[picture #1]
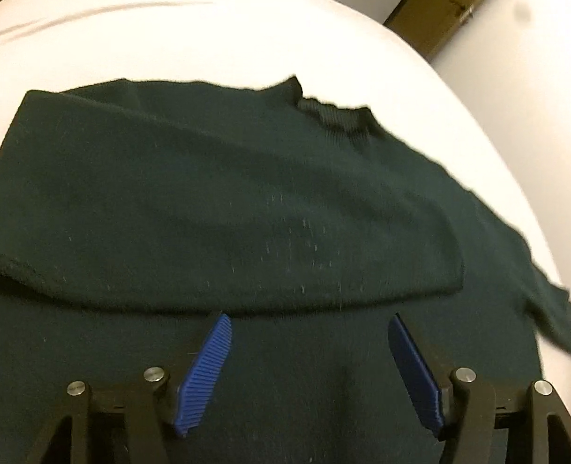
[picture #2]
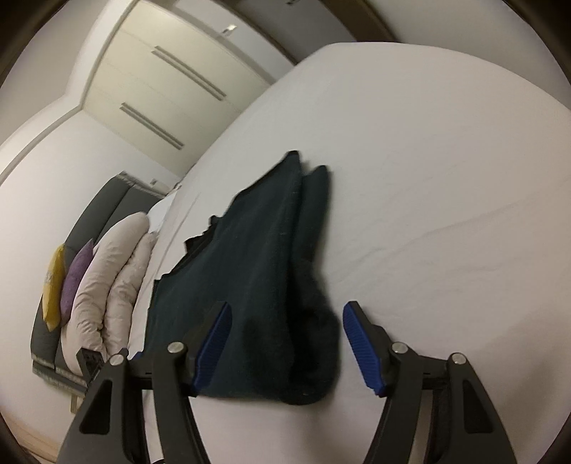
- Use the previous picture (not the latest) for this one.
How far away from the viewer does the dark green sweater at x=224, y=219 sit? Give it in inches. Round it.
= 6
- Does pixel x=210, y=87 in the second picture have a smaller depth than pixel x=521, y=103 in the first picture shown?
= No.
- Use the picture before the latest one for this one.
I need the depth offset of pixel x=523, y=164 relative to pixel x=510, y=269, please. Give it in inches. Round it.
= 33
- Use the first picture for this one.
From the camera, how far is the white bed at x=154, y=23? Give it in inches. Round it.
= 11
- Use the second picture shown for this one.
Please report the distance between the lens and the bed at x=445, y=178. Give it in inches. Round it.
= 5
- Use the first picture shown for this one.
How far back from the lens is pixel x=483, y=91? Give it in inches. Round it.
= 54
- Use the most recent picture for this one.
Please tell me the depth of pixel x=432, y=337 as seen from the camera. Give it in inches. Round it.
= 4
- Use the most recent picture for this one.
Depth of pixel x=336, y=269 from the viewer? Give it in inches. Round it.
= 7
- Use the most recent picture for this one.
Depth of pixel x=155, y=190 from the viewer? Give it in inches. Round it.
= 77
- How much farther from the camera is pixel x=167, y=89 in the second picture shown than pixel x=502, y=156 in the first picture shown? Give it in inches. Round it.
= 14
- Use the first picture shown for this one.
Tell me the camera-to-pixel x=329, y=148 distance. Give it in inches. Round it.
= 10
